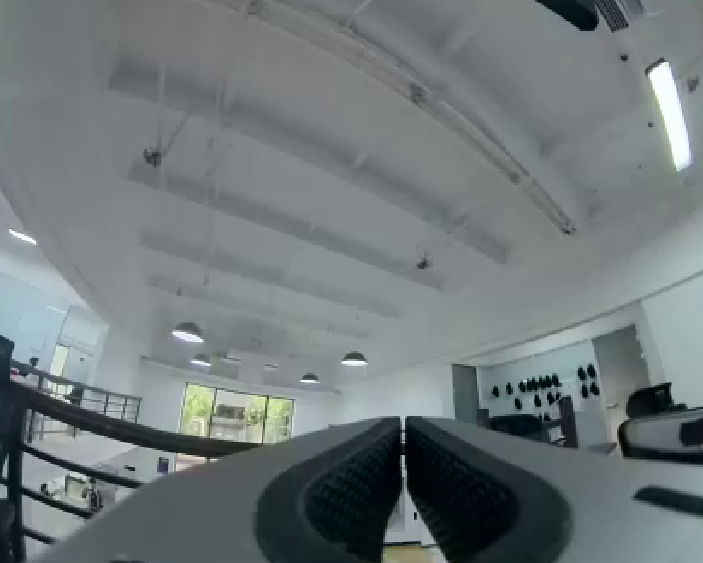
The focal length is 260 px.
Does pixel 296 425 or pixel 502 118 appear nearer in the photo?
pixel 502 118

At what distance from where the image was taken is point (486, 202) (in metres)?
2.958

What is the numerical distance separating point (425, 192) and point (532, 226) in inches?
69.16

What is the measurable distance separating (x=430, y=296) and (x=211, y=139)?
4552mm

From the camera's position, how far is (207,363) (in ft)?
19.385

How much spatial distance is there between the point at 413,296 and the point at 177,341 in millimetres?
6022

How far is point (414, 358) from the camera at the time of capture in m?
5.255

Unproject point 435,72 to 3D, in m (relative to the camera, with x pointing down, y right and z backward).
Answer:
(-1.614, 0.577, -1.593)

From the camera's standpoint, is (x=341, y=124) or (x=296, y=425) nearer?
(x=341, y=124)

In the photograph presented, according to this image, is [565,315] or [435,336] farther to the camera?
[435,336]

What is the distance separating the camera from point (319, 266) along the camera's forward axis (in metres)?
4.635

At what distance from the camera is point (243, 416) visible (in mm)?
6658

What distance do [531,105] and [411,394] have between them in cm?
560.0

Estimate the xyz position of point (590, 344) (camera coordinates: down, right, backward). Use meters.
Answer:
(1.223, 4.457, -3.533)

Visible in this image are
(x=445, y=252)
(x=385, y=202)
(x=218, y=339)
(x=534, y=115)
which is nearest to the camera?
(x=534, y=115)

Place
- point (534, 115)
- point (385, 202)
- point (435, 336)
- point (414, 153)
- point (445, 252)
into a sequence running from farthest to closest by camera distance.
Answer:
point (435, 336), point (445, 252), point (385, 202), point (414, 153), point (534, 115)

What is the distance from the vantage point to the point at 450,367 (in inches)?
189.87

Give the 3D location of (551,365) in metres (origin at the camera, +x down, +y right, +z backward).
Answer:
(1.732, 3.981, -4.110)

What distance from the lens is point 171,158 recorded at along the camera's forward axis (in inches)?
113.36

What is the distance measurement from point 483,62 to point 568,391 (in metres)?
5.467

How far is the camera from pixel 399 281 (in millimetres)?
4838

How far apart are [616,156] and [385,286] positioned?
4231 millimetres

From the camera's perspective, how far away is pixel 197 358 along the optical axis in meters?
5.867
